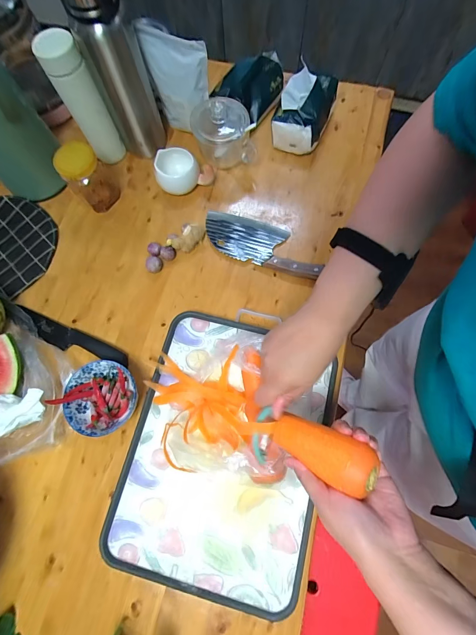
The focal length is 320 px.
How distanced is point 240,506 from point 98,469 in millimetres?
233

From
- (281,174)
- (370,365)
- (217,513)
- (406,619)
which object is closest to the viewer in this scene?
(406,619)

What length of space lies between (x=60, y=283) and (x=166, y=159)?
0.311 meters

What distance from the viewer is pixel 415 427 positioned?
19.54 inches

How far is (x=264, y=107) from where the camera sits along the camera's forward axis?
65.1 cm

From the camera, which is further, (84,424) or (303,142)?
(303,142)

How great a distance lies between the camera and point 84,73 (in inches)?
20.34

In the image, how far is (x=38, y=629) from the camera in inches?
17.15

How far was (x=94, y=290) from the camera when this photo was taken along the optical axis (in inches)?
22.77

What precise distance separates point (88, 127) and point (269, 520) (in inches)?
29.32

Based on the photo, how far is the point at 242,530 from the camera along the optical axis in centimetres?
44.7

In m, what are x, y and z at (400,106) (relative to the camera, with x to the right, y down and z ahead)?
(0.746, -0.971, 1.450)

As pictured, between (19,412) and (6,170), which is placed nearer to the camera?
(19,412)

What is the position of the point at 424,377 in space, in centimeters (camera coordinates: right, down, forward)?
(22.2, 7.1, 37.5)

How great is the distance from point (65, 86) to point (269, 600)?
2.727 feet

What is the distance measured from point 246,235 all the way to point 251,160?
0.488ft

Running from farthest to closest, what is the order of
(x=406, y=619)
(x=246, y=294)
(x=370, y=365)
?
(x=370, y=365) > (x=246, y=294) > (x=406, y=619)

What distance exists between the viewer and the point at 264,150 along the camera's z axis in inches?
25.26

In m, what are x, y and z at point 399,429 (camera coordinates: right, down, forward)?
(0.299, 0.208, 0.584)

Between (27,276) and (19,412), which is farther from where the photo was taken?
(27,276)

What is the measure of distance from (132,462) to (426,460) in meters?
0.439

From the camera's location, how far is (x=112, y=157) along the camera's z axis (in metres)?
0.663

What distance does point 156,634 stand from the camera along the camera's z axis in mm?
432
